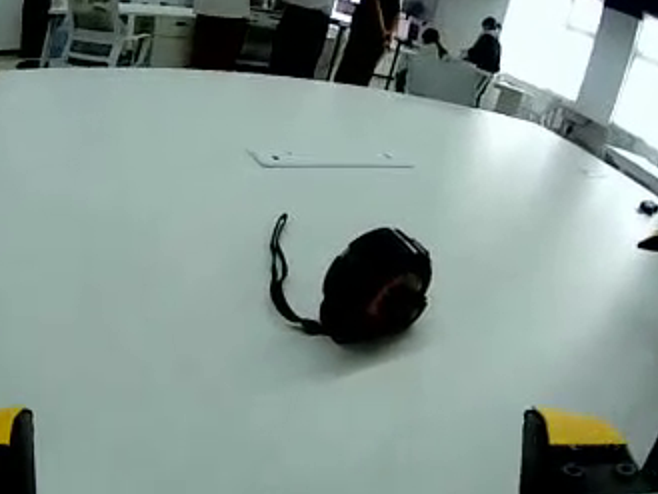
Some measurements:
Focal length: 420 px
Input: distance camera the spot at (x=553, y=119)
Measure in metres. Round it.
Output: Approximately 5.43 metres
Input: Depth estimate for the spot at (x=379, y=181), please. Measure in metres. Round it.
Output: Approximately 0.63 metres
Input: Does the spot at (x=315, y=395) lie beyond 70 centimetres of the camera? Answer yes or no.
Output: No
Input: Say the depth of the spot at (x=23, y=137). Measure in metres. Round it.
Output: Approximately 0.47 metres
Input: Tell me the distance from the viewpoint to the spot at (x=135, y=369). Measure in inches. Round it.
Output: Approximately 10 inches
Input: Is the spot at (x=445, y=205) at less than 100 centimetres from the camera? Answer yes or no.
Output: Yes
